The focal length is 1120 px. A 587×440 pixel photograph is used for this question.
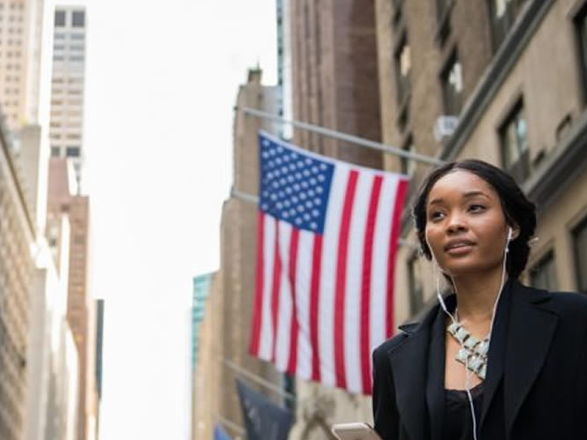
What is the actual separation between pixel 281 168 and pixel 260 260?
2300 mm

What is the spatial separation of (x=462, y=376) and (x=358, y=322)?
55.5 ft

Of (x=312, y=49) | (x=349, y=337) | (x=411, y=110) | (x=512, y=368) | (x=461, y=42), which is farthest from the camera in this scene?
(x=312, y=49)

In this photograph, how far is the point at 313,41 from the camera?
67.8 meters

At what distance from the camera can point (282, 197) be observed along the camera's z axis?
66.3ft

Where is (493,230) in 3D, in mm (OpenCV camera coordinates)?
(647, 34, 3673)

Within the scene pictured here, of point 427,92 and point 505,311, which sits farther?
point 427,92

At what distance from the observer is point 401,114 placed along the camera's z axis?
39540 mm

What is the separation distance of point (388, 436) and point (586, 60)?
19235mm

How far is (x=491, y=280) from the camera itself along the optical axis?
3.71 metres

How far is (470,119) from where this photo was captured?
29.4 metres

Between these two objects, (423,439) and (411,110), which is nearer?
(423,439)

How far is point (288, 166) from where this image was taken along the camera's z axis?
66.5ft

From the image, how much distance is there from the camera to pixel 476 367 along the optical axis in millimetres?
3469

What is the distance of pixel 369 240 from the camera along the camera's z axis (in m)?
19.7

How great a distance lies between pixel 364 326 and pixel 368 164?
101ft

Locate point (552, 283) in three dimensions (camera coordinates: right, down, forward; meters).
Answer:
(5.39, 1.33, 23.74)

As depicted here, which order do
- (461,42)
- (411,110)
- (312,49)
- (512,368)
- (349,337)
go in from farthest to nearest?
(312,49)
(411,110)
(461,42)
(349,337)
(512,368)

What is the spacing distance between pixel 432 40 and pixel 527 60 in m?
10.00

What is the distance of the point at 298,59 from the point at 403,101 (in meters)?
37.4

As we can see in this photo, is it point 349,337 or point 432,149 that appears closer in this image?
point 349,337

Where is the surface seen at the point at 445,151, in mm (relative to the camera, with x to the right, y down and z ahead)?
(4313, -1959, 32240)

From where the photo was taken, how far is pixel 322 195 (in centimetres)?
1971
